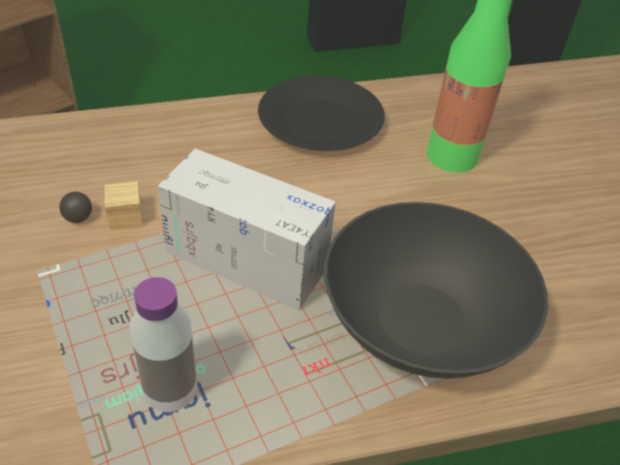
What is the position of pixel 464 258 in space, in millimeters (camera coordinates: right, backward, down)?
(147, -662, 24)

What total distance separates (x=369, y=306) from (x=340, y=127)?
27.3 centimetres

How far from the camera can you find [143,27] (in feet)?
9.051

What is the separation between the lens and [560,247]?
0.715m

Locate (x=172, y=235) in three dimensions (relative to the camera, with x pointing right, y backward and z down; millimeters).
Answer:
(-131, -650, 3)

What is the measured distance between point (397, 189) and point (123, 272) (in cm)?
30.9

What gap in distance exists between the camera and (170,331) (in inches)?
19.25

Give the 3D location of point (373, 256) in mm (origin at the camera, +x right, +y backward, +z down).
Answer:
(60, -657, 23)

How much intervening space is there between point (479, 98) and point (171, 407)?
0.432 meters

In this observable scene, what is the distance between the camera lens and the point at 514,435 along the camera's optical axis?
0.582 m

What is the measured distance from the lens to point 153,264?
662mm

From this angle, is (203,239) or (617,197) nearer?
(203,239)

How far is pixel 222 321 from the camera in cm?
62.1

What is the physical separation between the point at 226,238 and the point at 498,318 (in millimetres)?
254

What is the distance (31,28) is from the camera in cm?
190.9

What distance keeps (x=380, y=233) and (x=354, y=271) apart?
47 millimetres

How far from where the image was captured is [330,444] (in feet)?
1.789

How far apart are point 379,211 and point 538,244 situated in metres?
0.184

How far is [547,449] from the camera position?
1.578m
